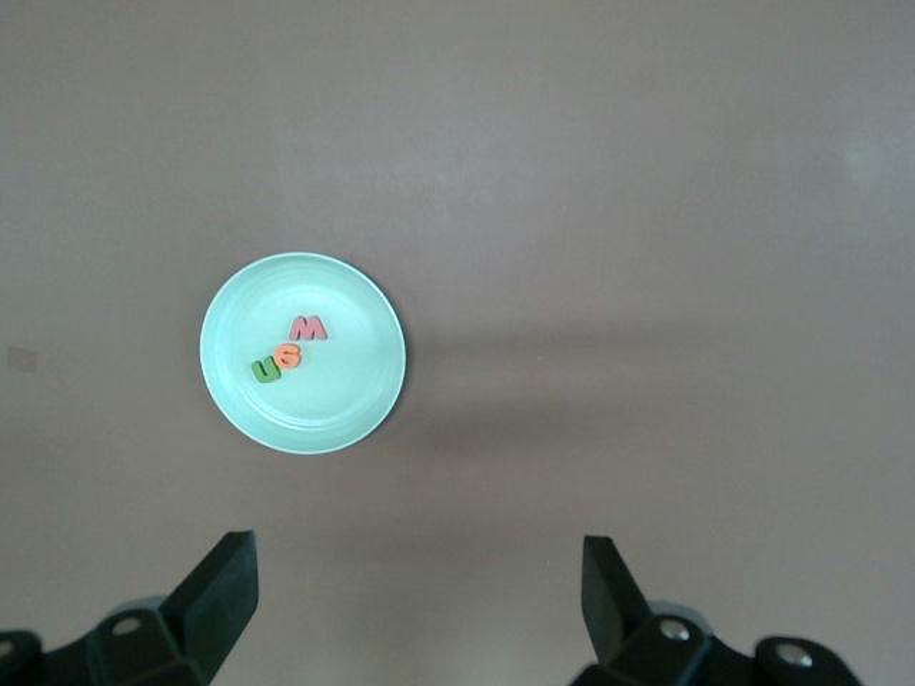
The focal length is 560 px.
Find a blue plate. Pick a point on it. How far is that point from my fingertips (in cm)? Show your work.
Where the fingertips would meet: pixel (424, 546), depth ≈ 16.4 cm
Blue plate: pixel (303, 350), depth ≈ 55.1 cm
Forward = object depth - fingertip depth = 55.1 - 16.4 = 38.7 cm
Right of the fingertips ≈ -14.6 cm
Down from the fingertips ≈ -5.4 cm
Distance = sqrt(forward^2 + right^2 + down^2) = sqrt(38.7^2 + (-14.6)^2 + (-5.4)^2) = 41.7 cm
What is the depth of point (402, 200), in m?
0.529
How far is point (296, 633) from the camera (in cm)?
61.0
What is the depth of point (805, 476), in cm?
57.2
